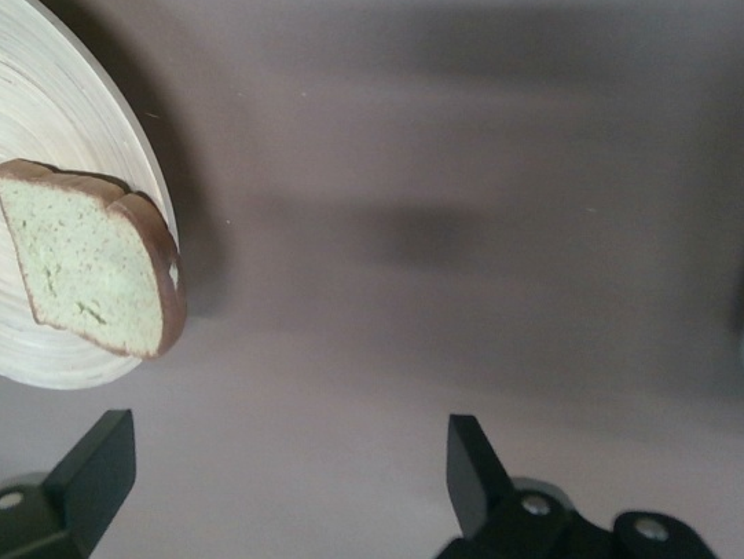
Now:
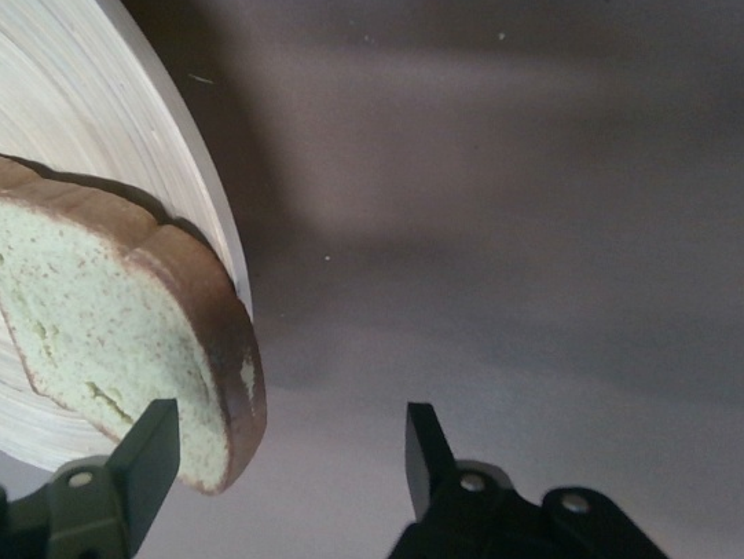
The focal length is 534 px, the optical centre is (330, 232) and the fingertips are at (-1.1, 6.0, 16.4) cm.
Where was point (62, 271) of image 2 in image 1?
[67, 224]
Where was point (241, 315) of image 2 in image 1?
[170, 240]
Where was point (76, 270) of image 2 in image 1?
[76, 222]
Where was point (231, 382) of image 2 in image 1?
[164, 275]
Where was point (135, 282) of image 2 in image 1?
[112, 222]
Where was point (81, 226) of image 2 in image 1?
[82, 193]
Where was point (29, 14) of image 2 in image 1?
[57, 79]
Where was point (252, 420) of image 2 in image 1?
[177, 304]
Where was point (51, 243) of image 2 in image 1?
[62, 206]
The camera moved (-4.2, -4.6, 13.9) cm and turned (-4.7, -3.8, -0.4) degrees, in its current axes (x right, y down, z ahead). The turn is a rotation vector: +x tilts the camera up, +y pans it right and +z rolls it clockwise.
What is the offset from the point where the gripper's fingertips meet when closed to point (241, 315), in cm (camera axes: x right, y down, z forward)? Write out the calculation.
Match in image 1: (170, 240)
Lens distortion: small
Corrected for the turn = (170, 240) rotated by (4.7, 3.8, 0.4) degrees = (208, 195)
Parallax in y = 195 - 315 = -120 px
Pixels from centre = 195 - 232 = -37 px
Depth = (focal length * move down - pixels from centre * move ahead) / parallax = (534 * (-4.6) - (-37) * 13.9) / (-120) = (-2456.4 - (-514.3)) / (-120) = -1942.1 / (-120) = 16.2 cm
Right of the camera = (x - centre x) * depth / focal length = (241 - 330) * 16.2 / 534 = -2.7 cm
Down from the camera = (y - centre y) * depth / focal length = (315 - 232) * 16.2 / 534 = 2.5 cm
From the fingertips = (right, down, depth) - fingertips = (-2.7, 2.5, 16.2) - (-1.1, 6.0, 16.4) = (-1.6, -3.5, -0.2) cm
Is that point where the fingertips would close? no
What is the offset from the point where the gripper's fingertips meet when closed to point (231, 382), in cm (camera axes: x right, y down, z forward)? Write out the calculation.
Match in image 1: (164, 275)
Lens distortion: small
Corrected for the turn = (164, 275) rotated by (4.7, 3.8, 0.4) degrees = (202, 230)
Parallax in y = 230 - 382 = -152 px
Pixels from centre = 230 - 232 = -2 px
Depth = (focal length * move down - pixels from centre * move ahead) / parallax = (534 * (-4.6) - (-2) * 13.9) / (-152) = (-2456.4 - (-27.8)) / (-152) = -2428.6 / (-152) = 16.0 cm
Right of the camera = (x - centre x) * depth / focal length = (231 - 330) * 16.0 / 534 = -3.0 cm
Down from the camera = (y - centre y) * depth / focal length = (382 - 232) * 16.0 / 534 = 4.5 cm
From the fingertips = (right, down, depth) - fingertips = (-3.0, 4.5, 16.0) - (-1.1, 6.0, 16.4) = (-1.9, -1.5, -0.4) cm
Is that point where the fingertips would close? maybe
